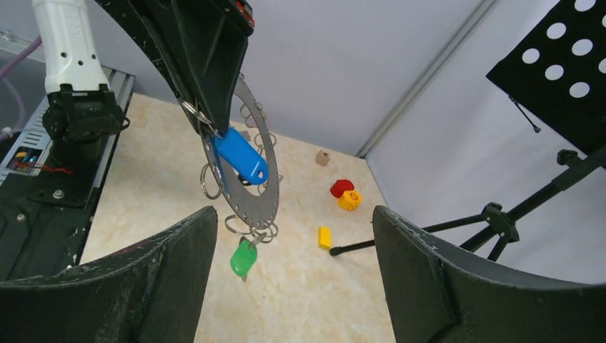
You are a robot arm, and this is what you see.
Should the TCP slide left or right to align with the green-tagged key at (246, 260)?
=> Left, no doubt.
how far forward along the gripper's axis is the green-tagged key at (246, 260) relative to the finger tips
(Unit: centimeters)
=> 4.5 centimeters or so.
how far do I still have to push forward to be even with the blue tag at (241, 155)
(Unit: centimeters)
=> 6.1 centimeters more.
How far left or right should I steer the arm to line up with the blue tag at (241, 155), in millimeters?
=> Around 37 millimeters left.
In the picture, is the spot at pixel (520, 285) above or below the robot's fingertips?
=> In the picture, the spot at pixel (520, 285) is below the robot's fingertips.
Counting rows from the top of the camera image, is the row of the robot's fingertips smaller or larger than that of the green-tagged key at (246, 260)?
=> The row number is smaller for the robot's fingertips.
